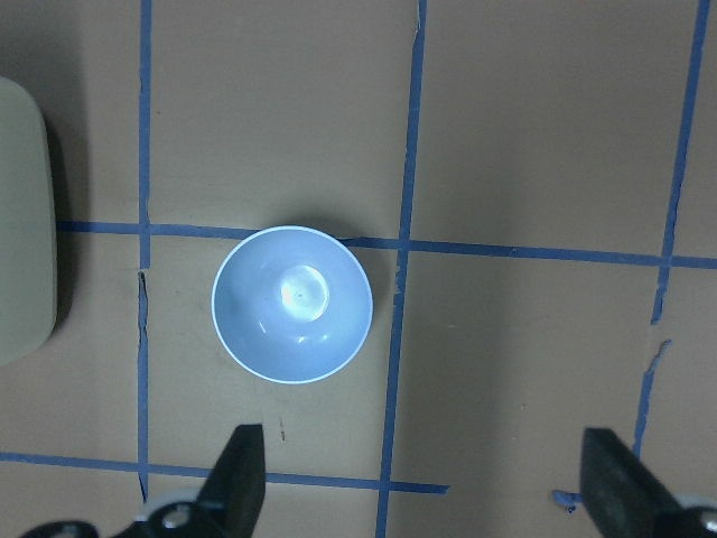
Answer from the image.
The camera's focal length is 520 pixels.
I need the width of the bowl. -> 13.5 centimeters
